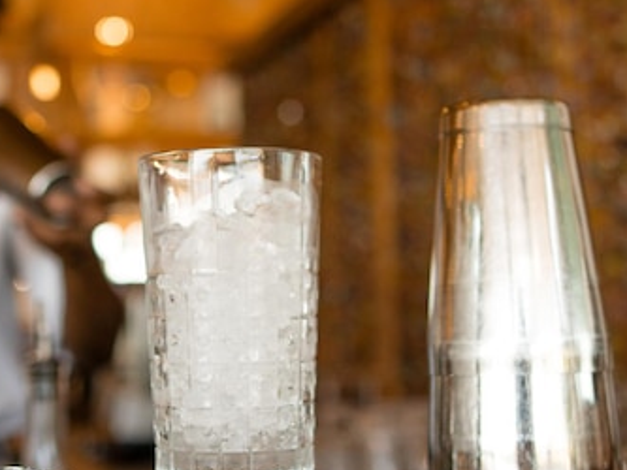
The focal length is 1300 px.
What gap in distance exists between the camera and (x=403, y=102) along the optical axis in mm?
4142

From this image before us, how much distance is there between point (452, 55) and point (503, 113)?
296 centimetres

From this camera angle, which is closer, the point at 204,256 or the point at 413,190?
the point at 204,256

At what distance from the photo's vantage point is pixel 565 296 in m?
0.78

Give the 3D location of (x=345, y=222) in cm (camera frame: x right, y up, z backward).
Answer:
(11, 4, -468)

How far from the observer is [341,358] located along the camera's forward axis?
4.73 meters

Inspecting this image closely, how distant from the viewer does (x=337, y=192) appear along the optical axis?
4.74 meters

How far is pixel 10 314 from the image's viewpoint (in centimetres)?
202

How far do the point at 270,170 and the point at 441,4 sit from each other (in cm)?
321

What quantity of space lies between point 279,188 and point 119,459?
212 centimetres

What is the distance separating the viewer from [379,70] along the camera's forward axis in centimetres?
434

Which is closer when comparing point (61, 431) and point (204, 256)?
point (204, 256)

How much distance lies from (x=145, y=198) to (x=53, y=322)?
4.09 feet

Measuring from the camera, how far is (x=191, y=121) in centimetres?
641

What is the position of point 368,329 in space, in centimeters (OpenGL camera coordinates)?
(19, -32, -446)

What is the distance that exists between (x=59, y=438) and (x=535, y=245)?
661 mm

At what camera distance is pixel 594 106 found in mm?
2900

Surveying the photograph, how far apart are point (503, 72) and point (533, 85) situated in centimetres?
19

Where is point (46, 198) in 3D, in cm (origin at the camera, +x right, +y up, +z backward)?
(-27, 4, -131)

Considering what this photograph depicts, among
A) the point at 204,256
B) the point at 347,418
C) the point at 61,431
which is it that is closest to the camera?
the point at 204,256

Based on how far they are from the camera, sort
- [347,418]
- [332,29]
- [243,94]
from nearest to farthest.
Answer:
[347,418], [332,29], [243,94]

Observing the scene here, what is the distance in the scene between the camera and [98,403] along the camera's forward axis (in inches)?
160

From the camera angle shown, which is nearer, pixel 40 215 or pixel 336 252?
pixel 40 215
